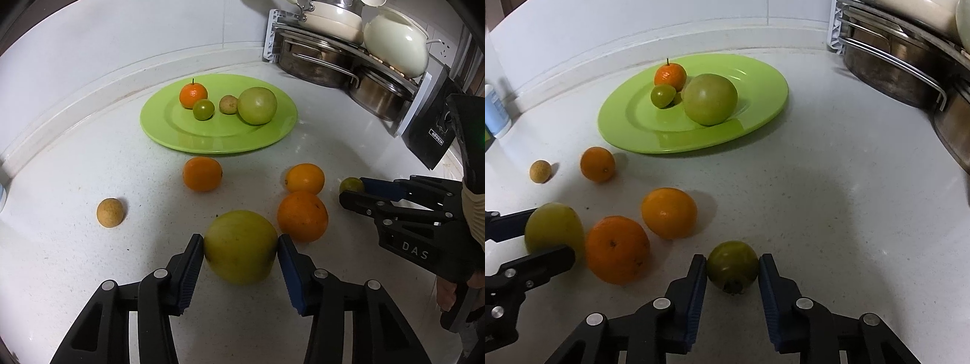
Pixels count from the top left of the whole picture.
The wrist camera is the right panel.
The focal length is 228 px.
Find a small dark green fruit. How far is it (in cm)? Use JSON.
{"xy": [733, 267], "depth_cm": 10.9}
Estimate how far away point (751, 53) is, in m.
0.339
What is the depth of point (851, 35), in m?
0.250
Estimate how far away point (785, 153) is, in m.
0.190
